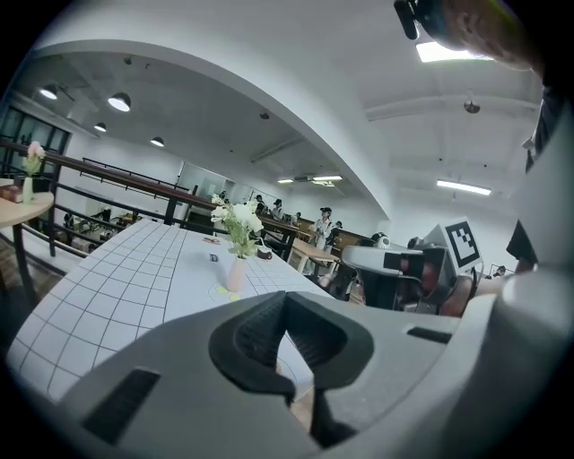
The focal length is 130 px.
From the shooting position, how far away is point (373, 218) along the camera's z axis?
407.8 centimetres

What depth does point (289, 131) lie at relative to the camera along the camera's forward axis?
311.8 cm

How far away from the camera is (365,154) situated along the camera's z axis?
7.143ft

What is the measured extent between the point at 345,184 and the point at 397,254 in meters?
5.188

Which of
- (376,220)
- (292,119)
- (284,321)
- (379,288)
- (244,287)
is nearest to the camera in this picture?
(284,321)

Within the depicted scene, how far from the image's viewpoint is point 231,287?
0.426 metres

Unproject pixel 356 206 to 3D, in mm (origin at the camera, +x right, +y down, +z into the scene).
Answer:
(2539, -796, 4566)

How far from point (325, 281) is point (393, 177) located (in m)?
3.736

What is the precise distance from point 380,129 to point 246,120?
324.6 centimetres

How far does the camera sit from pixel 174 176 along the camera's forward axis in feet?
13.527

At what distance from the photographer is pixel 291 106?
113.0 centimetres

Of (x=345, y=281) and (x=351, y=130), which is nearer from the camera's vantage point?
(x=345, y=281)

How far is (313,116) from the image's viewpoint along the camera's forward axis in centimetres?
131.8

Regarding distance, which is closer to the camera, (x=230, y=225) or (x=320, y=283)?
(x=230, y=225)

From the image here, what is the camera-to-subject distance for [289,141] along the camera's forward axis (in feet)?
11.555

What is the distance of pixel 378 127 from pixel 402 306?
3291 millimetres

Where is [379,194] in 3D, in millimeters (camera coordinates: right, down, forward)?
(2228, -825, 2815)
